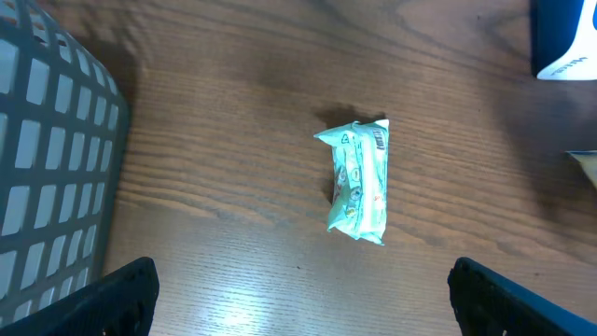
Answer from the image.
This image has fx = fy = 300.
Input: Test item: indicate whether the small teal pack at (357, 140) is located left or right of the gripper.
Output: right
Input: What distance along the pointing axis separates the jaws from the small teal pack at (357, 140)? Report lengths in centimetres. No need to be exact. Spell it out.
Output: nineteen centimetres
